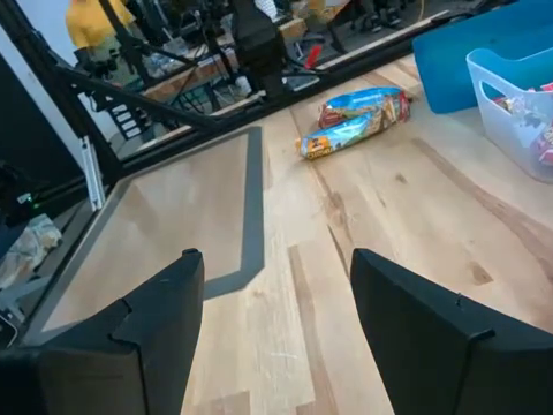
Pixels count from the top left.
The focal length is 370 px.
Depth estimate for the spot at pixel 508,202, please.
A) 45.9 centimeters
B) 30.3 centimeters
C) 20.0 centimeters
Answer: B
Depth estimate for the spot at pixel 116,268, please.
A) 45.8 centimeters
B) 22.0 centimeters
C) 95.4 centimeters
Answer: A
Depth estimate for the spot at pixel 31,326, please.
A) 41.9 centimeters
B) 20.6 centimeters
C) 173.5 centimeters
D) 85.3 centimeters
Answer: A
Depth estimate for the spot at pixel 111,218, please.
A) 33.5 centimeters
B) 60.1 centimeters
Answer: B
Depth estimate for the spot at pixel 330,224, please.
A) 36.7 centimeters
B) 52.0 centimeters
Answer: A
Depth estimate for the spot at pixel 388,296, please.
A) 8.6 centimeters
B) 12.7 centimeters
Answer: A
